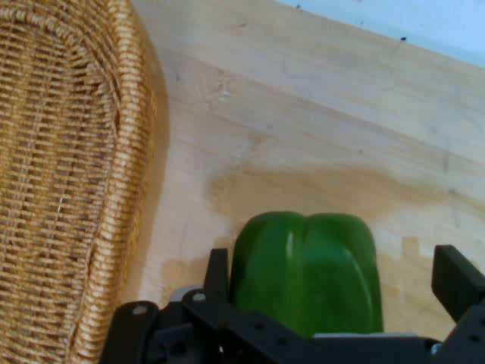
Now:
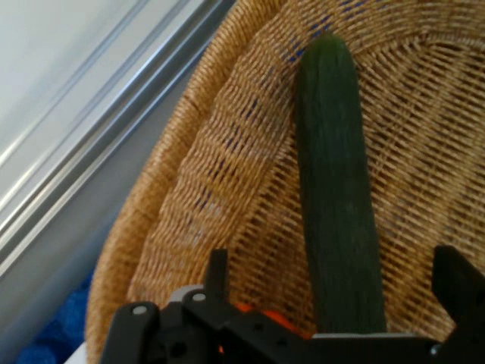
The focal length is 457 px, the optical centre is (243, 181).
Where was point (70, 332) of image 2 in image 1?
out of view
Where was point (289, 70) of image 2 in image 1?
out of view
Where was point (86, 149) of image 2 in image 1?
out of view
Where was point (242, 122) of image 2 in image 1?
out of view
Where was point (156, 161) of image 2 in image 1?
out of view
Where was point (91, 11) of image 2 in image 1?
out of view
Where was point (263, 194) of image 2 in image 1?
out of view
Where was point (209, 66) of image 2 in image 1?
out of view
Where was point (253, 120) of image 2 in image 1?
out of view
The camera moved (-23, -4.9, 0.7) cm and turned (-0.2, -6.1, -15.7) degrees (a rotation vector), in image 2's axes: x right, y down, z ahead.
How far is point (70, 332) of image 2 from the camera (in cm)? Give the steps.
Match in image 1: out of view, so can't triangulate
Depth ≈ 59.9 cm
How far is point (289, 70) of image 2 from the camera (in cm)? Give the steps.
Match in image 1: out of view, so can't triangulate
Depth ≈ 29.6 cm
